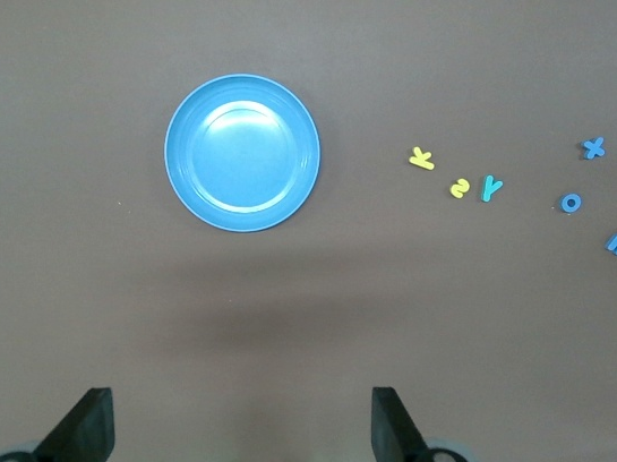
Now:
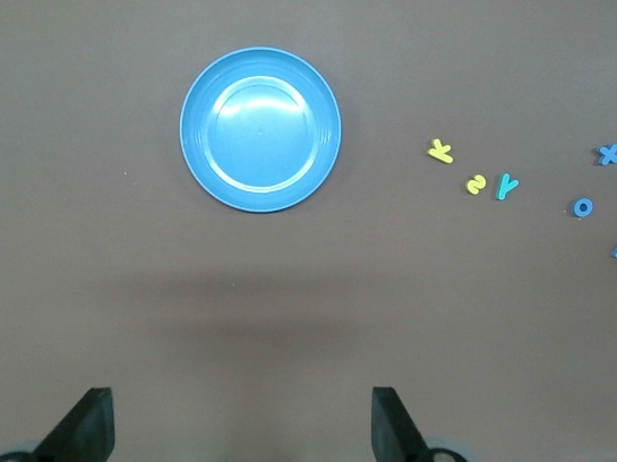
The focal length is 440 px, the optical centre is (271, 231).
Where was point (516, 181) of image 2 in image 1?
[500, 182]
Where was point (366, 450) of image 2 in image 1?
[371, 450]
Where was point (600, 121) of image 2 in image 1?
[583, 116]
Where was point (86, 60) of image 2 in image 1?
[74, 100]
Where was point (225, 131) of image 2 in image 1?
[209, 156]
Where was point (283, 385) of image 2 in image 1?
[285, 392]
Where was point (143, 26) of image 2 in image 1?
[123, 63]
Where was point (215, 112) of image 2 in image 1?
[198, 139]
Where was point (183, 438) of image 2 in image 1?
[195, 447]
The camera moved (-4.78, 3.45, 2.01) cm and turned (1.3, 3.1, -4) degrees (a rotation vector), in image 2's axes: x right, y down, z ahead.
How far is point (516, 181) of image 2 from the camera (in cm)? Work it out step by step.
In image 1: (500, 182)
Lens distortion: small
Corrected for the turn = (500, 182) rotated by (-1.3, -3.1, 4) degrees = (473, 208)
Disparity in x = 473 - 516 = -43 px
Pixels from centre = 473 - 271 = 202 px
Depth = (focal length * move right - pixels from centre * move ahead) / disparity = (440 * (-4.78) - 202 * 2.01) / (-43) = (-2103.2 - 406.02) / (-43) = -2509.22 / (-43) = 58.4 cm
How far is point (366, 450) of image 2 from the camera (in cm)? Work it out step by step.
In image 1: (371, 450)
Lens distortion: small
Corrected for the turn = (371, 450) rotated by (-1.3, -3.1, 4) degrees = (331, 466)
Disparity in x = 331 - 366 = -35 px
Pixels from centre = 331 - 271 = 60 px
Depth = (focal length * move right - pixels from centre * move ahead) / disparity = (440 * (-4.78) - 60 * 2.01) / (-35) = (-2103.2 - 120.6) / (-35) = -2223.8 / (-35) = 63.5 cm
